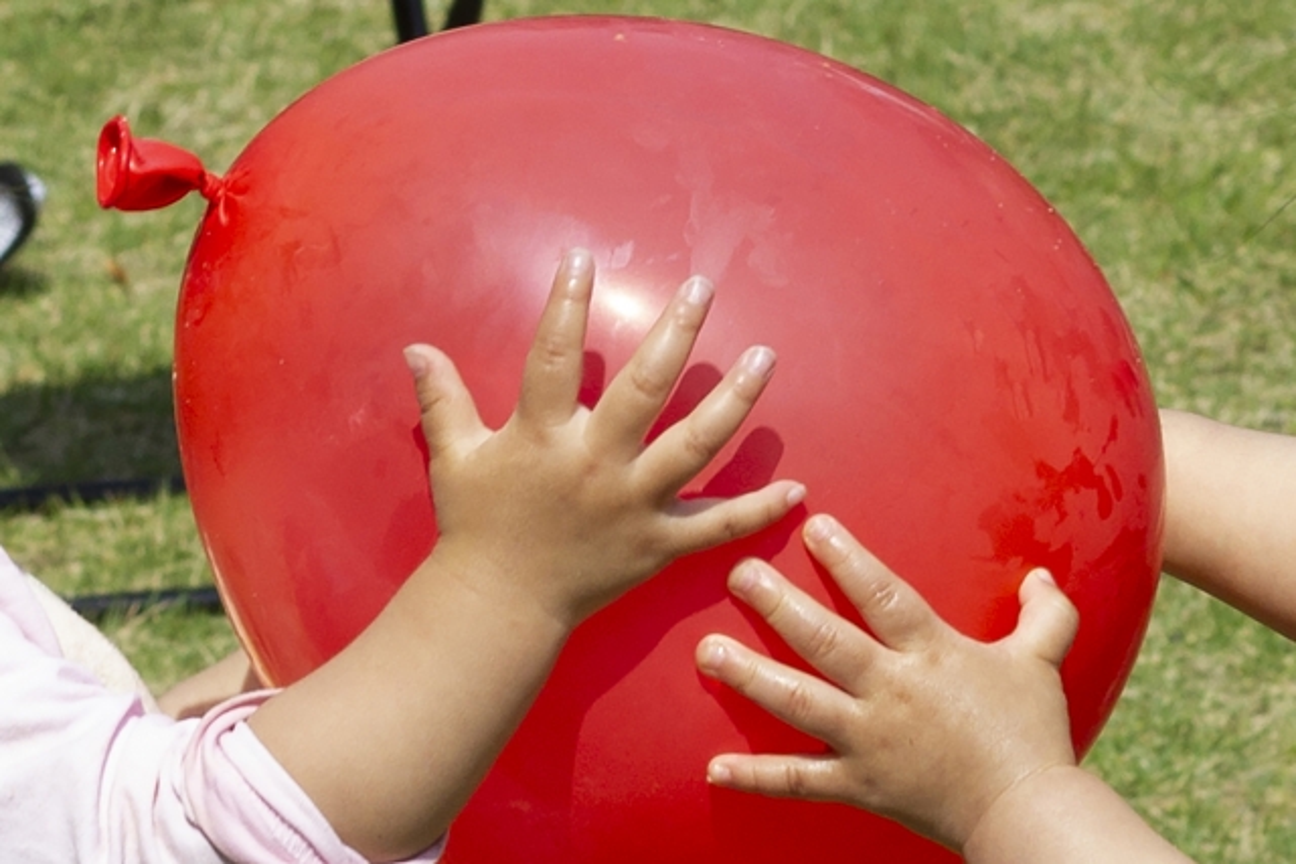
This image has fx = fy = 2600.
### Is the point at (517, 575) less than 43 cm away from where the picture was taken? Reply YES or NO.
NO

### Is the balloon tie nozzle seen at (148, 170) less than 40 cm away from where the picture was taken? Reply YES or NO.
NO

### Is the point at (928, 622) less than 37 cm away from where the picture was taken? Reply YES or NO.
NO

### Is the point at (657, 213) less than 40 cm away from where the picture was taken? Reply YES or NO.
NO

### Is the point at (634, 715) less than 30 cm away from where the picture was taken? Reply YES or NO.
NO

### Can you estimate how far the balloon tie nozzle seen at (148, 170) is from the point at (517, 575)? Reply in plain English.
Straight-line distance, the point at (517, 575) to the balloon tie nozzle seen at (148, 170): 17 cm.

